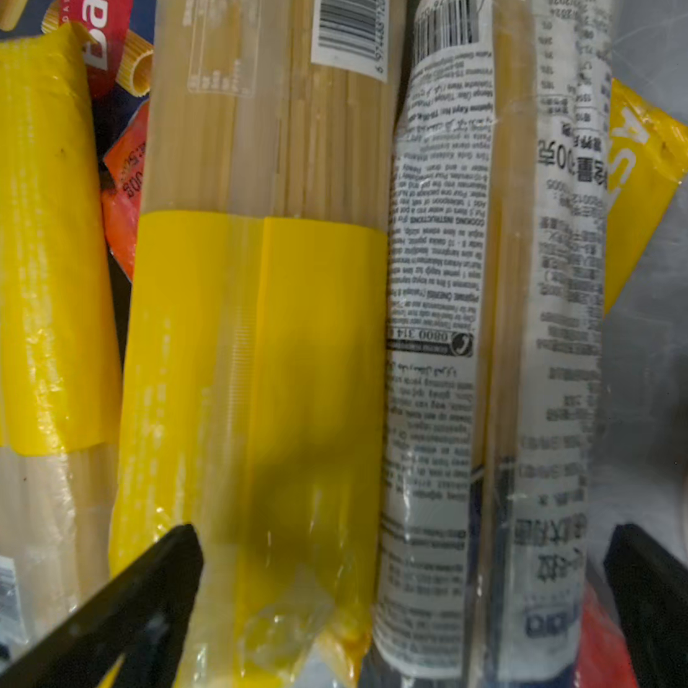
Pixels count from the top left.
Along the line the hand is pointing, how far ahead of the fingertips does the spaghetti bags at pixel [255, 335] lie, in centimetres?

3.6 centimetres

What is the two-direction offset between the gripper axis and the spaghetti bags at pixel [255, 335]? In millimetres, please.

left: 37 millimetres, up: 31 millimetres

